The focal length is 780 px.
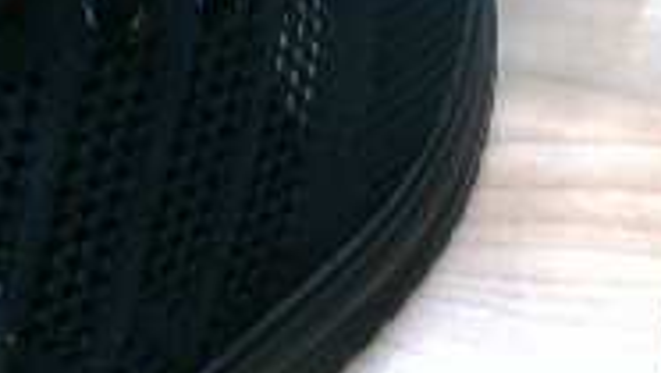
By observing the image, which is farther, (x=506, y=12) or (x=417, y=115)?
(x=506, y=12)

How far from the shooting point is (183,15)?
0.126 meters

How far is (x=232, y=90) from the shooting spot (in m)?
0.131

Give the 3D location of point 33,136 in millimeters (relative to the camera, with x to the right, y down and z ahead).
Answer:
(-44, -7, 113)

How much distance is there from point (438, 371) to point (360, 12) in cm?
7.2

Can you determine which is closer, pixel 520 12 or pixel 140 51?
pixel 140 51

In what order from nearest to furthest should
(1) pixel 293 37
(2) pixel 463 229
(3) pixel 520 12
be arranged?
(1) pixel 293 37, (2) pixel 463 229, (3) pixel 520 12

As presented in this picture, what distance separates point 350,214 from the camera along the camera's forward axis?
14.4 cm

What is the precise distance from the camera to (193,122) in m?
0.126

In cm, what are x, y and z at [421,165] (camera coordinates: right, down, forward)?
(1.7, -0.4, 15.3)

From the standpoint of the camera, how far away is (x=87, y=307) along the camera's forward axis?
11.4cm

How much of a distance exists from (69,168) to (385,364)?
0.078m

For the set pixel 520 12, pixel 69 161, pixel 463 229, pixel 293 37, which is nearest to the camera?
pixel 69 161

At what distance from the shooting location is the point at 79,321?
11.3cm

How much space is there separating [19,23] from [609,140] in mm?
133

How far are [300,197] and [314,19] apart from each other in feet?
0.106

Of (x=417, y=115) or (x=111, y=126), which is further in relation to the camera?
(x=417, y=115)

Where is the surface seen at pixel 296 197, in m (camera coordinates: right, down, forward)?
(-0.006, 0.002, 0.137)

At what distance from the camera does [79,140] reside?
116mm

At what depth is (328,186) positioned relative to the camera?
14.1cm

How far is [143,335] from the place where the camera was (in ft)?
0.389

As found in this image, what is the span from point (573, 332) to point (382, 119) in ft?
0.191

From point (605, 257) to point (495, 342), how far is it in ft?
0.101
